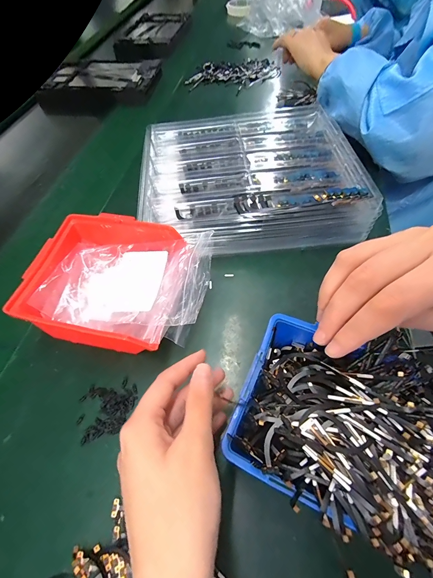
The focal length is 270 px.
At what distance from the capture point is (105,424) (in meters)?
0.237

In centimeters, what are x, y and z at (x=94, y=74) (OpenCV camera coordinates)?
(-25.7, -45.1, 56.6)

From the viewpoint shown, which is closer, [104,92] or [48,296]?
[48,296]

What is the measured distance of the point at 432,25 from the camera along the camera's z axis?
0.328m

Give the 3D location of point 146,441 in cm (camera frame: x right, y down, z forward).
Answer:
(-3.8, 8.3, 14.6)

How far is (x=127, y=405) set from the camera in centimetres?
24.5

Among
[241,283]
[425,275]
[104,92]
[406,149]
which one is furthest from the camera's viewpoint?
[104,92]

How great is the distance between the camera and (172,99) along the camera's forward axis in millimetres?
560

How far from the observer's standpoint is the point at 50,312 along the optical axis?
0.258m

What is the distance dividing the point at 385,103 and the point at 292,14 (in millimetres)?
479

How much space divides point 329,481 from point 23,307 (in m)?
0.269

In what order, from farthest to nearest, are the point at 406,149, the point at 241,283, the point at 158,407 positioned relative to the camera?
the point at 406,149
the point at 241,283
the point at 158,407

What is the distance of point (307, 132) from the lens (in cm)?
38.3

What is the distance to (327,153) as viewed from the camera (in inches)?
14.10

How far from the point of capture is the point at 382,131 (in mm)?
358

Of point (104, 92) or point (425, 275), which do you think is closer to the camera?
point (425, 275)

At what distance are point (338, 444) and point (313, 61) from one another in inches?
21.55

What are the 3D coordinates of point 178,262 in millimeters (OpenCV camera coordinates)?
(-38, -26, 269)

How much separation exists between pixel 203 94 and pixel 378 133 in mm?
371

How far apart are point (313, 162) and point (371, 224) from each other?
0.111 m

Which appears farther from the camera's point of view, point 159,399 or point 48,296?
point 48,296

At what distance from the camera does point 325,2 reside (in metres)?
0.715

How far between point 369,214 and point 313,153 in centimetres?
11.8
